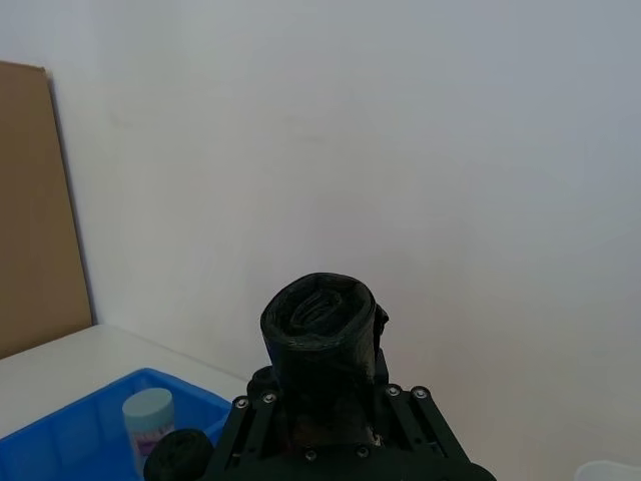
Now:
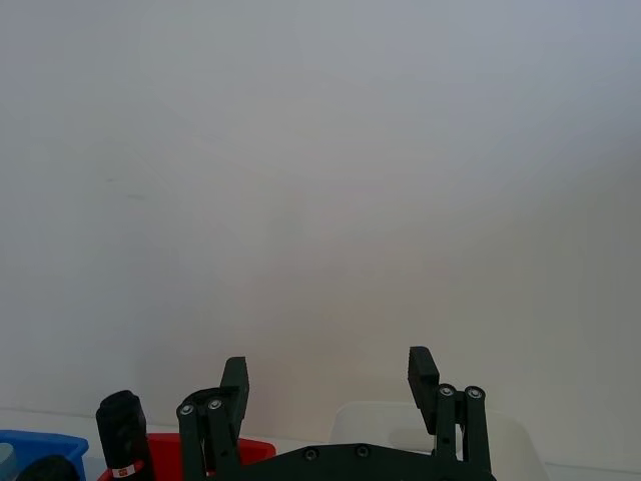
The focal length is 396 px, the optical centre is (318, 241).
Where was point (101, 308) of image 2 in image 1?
[267, 267]
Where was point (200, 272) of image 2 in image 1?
[382, 236]
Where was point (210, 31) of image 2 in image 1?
out of view
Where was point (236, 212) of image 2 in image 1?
[441, 158]
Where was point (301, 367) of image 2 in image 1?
[507, 384]
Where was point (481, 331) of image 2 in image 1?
out of view
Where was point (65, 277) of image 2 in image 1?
[236, 229]
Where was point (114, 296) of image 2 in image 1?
[281, 255]
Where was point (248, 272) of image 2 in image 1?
[447, 242]
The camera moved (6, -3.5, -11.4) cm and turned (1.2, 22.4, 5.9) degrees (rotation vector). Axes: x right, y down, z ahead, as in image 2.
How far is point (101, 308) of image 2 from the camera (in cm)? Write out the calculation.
Match in image 1: (267, 267)
Lens distortion: small
With the camera's turn undone = (267, 267) rotated by (-1.2, -22.4, -5.9) degrees = (96, 294)
Parallax in y = 294 - 308 = -14 px
Pixels from centre = 294 - 241 = 53 px
Depth = (focal length * move down - pixels from centre * move ahead) / parallax = (396 * (-3.5) - 53 * (-11.4)) / (-14) = (-1386 - (-604.2)) / (-14) = -781.8 / (-14) = 55.8 cm
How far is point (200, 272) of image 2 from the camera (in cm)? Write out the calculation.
Match in image 1: (382, 236)
Lens distortion: small
With the camera's turn undone = (382, 236) rotated by (-1.2, -22.4, -5.9) degrees = (225, 246)
Parallax in y = 246 - 272 = -26 px
Pixels from centre = 246 - 241 = 5 px
Depth = (focal length * move down - pixels from centre * move ahead) / parallax = (396 * (-3.5) - 5 * (-11.4)) / (-26) = (-1386 - (-57)) / (-26) = -1329 / (-26) = 51.1 cm
